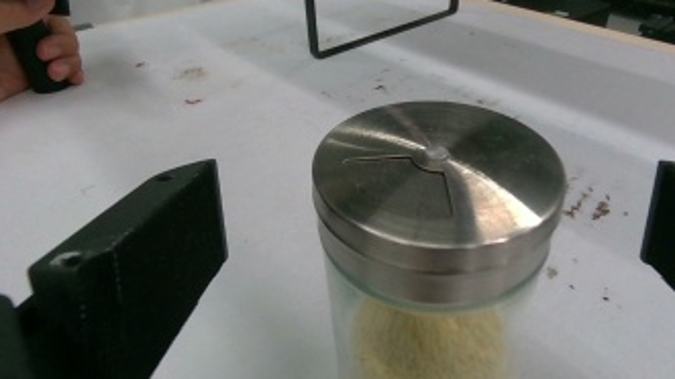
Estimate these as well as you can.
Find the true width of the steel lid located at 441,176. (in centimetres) 4.4 cm.
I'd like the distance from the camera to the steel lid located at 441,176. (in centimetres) 8.3 cm.
